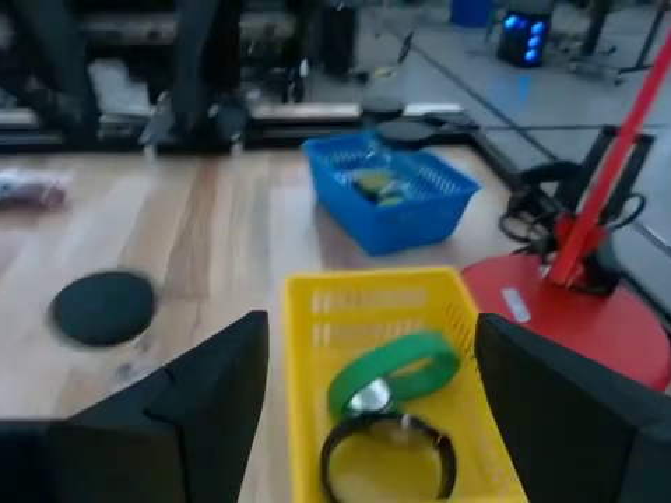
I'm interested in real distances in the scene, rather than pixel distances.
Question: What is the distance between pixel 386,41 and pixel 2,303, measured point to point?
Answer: 475.5 centimetres

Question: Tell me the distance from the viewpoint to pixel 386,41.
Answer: 452.1 centimetres

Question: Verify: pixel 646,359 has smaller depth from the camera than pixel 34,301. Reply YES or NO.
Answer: YES

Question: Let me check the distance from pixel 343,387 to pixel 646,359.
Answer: 19.0 centimetres

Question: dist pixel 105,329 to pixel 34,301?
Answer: 7.5 centimetres

